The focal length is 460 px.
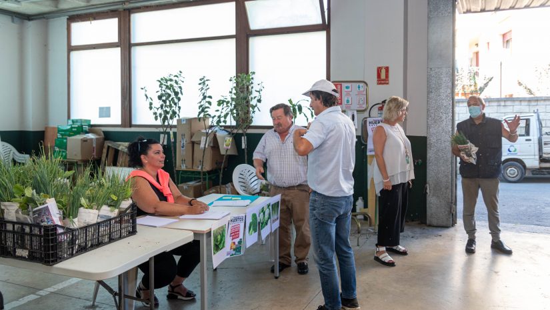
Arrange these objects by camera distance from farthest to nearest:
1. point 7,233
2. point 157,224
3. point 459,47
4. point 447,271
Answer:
point 459,47, point 447,271, point 157,224, point 7,233

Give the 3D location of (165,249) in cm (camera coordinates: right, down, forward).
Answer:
(-55, 47, 229)

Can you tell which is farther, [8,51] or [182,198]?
[8,51]

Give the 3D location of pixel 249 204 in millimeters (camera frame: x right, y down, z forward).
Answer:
(-191, 372, 3457)

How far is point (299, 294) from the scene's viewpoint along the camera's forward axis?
134 inches

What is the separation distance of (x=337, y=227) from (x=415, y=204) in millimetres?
3025

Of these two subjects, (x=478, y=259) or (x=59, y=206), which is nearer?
(x=59, y=206)

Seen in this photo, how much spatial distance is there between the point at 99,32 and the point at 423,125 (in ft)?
17.7

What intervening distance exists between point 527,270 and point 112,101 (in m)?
6.36

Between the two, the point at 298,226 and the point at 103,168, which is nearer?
the point at 103,168

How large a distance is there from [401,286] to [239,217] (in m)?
1.45

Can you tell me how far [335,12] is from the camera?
595cm

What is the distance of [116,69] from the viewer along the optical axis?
24.7 feet

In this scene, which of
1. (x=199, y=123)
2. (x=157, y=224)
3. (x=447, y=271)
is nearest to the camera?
(x=157, y=224)

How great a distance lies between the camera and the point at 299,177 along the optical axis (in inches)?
151

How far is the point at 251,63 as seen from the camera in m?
6.59

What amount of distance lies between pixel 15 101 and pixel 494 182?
752 cm

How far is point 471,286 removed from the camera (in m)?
3.55

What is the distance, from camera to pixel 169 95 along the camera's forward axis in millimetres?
6609

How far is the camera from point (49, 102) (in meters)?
8.09

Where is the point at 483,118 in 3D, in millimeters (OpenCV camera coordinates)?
(2000, -351, 4398)

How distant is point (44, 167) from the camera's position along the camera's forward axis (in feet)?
7.21

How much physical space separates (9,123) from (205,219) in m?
6.52
